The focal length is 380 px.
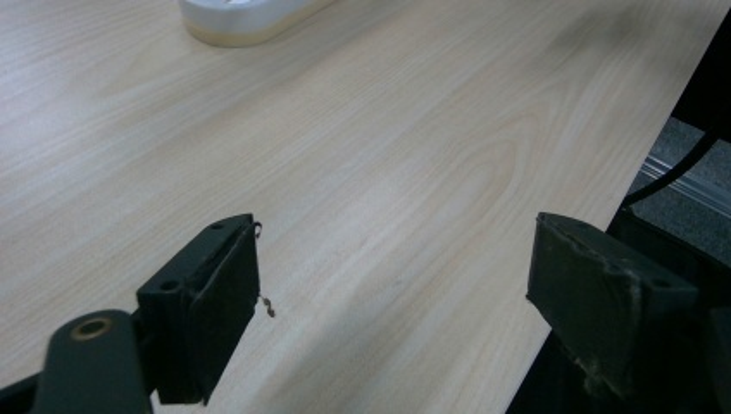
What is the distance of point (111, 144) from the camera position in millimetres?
180

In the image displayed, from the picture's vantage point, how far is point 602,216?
0.598 ft

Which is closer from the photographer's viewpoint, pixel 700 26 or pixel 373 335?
pixel 373 335

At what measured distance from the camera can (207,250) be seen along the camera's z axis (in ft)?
0.25

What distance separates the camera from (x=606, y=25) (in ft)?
0.95

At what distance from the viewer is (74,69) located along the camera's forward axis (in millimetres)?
207

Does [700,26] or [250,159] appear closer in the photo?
[250,159]

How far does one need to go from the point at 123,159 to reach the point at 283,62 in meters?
0.11

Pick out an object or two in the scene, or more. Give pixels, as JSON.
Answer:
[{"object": "rack", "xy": [245, 18]}]

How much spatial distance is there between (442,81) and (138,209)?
0.588 ft

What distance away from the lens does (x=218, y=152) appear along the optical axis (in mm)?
182

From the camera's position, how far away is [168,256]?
0.491 feet

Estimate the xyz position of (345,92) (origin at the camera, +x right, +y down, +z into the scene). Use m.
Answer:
(-0.012, -0.067, 0.217)

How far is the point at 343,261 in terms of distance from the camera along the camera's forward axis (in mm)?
156

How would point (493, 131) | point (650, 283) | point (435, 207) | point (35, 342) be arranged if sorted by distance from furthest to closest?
point (493, 131), point (435, 207), point (35, 342), point (650, 283)

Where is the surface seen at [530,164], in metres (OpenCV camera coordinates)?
(0.087, -0.022, 0.197)

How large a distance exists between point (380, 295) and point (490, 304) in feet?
0.15

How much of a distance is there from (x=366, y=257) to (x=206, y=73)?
14.7 cm
